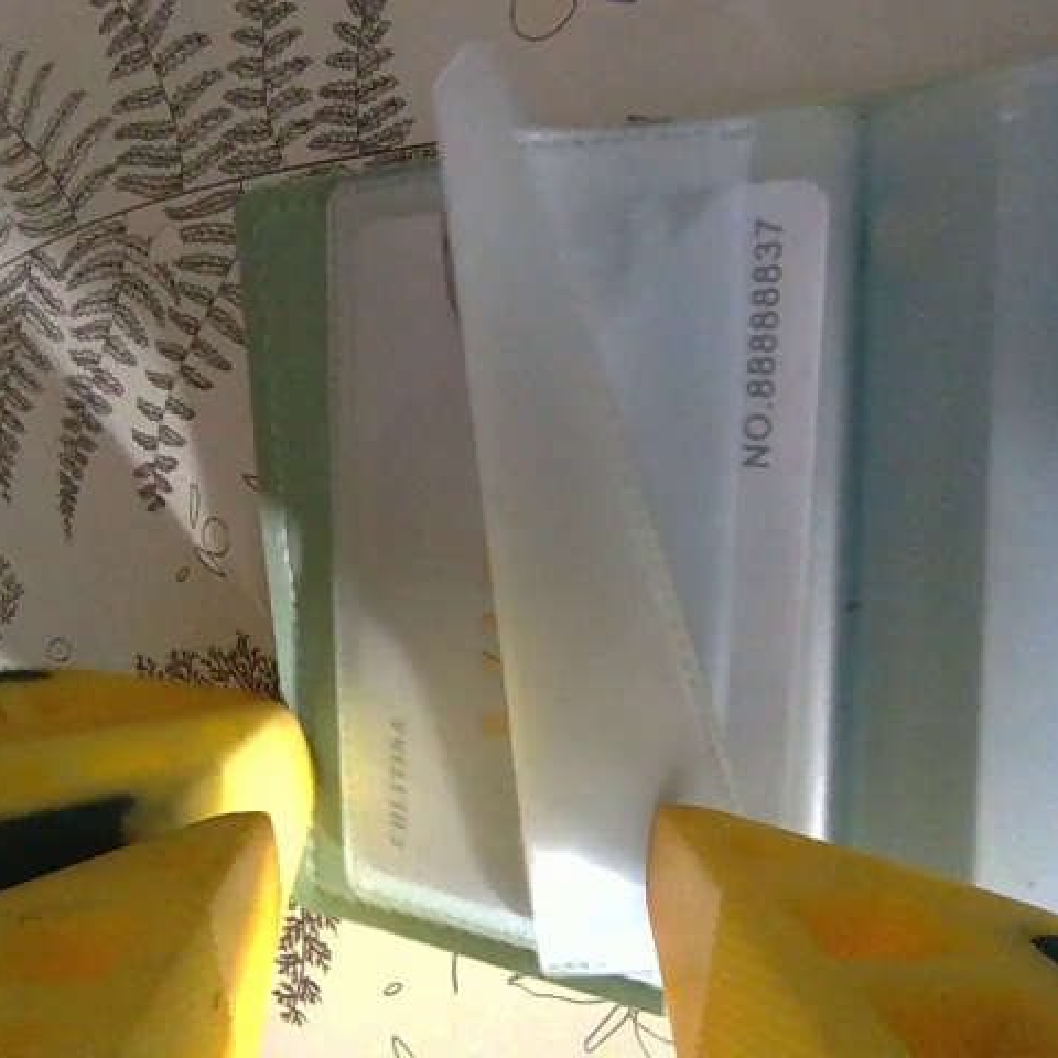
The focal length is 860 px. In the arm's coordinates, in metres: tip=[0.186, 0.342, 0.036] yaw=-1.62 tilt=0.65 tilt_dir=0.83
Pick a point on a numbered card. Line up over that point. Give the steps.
Numbered card: pixel (785, 309)
Spot straight below the gripper: (512, 820)
Error right in the picture ≈ 0.030 m
Error up in the picture ≈ 0.059 m
Picture right, in the arm's axes = (cos(yaw), sin(yaw)) = (cos(-1.62), sin(-1.62)) = (-0.049, -0.999)
Picture up, in the arm's axes = (-sin(yaw), cos(yaw)) = (0.999, -0.049)
Move = error right × picture right + error up × picture up = 0.030 × (-0.049, -0.999) + 0.059 × (0.999, -0.049) = (0.057, -0.033) m
New position = tip + move = (0.186, 0.342) + (0.057, -0.033) = (0.243, 0.309) m
Length of the move = √(0.057² + (-0.033)²) = 0.066 m
Lined up already (within 0.02 m)? 0.066 ≥ 0.02, so no
